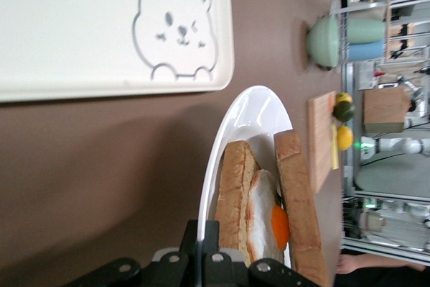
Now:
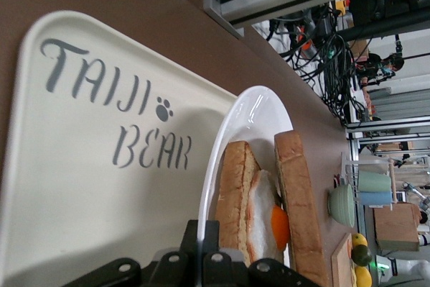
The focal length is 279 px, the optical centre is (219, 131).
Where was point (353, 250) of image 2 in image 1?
[335, 107]
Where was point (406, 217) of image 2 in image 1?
[395, 100]
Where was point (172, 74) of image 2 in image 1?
out of view
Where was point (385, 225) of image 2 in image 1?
[373, 109]
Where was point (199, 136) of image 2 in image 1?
out of view
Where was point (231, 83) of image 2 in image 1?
out of view
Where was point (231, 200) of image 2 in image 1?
moved
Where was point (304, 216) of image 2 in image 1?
moved
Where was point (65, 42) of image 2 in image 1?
out of view
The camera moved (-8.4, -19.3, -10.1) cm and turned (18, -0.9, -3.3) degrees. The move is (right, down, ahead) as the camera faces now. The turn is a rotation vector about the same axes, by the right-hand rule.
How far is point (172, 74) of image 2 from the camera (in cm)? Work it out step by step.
In image 1: out of view, so can't triangulate
Depth by eye ≈ 23.3 cm
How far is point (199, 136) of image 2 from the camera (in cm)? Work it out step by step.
In image 1: out of view, so can't triangulate
Depth by eye ≈ 26.1 cm
